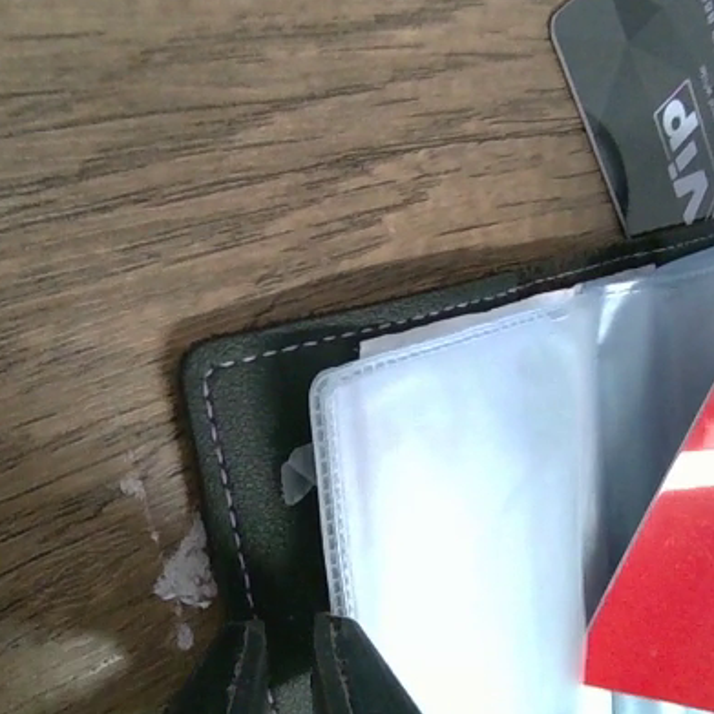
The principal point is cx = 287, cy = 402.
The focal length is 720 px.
What would the camera-frame (x right, y down, z forward) coordinates of the dark grey card be, in centimetres, if you shifted the origin to the gripper's fingertips?
=> (6.7, -10.4, 4.0)
